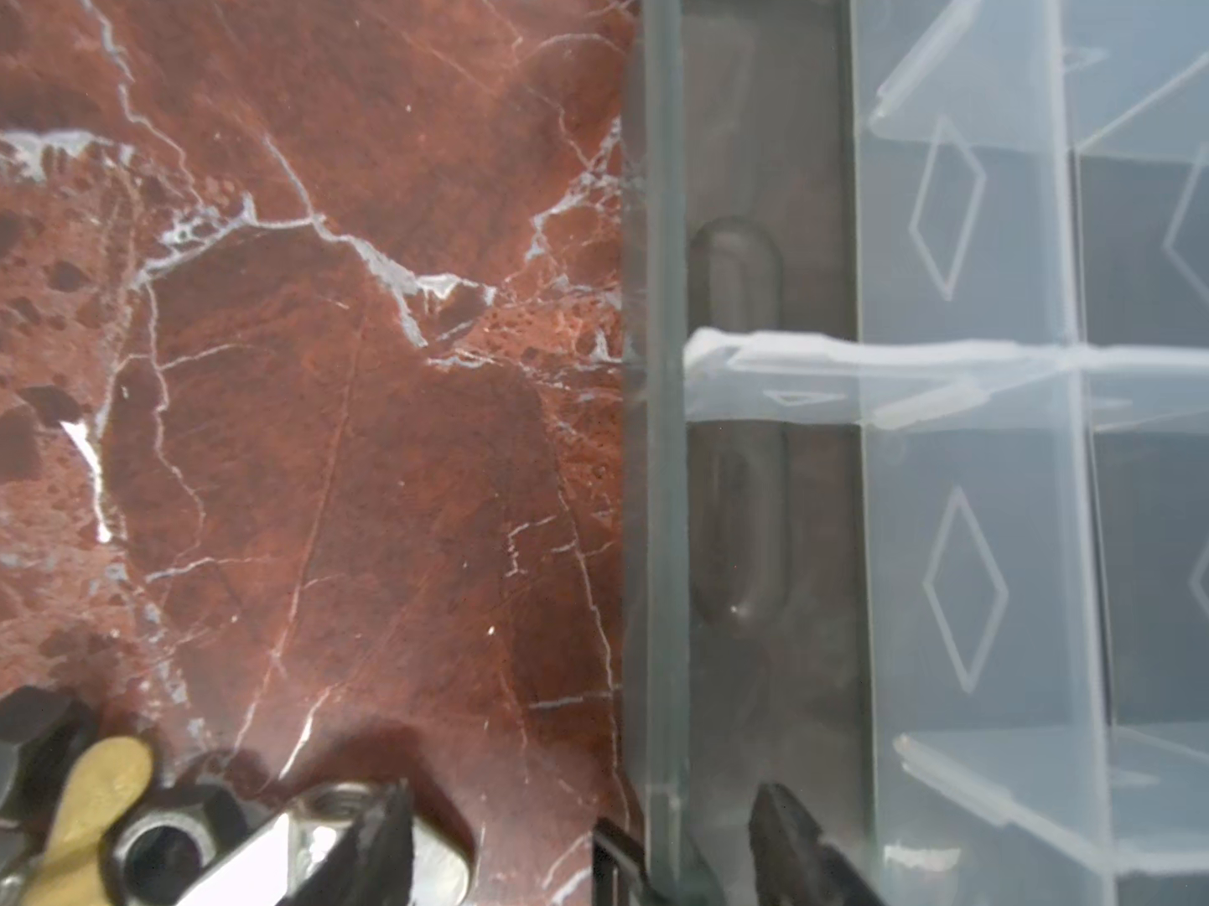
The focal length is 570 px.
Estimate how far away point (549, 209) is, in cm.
14.4
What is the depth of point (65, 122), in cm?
13.3
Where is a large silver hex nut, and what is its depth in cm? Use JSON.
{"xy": [190, 825], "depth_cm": 11.2}
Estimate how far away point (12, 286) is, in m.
0.129
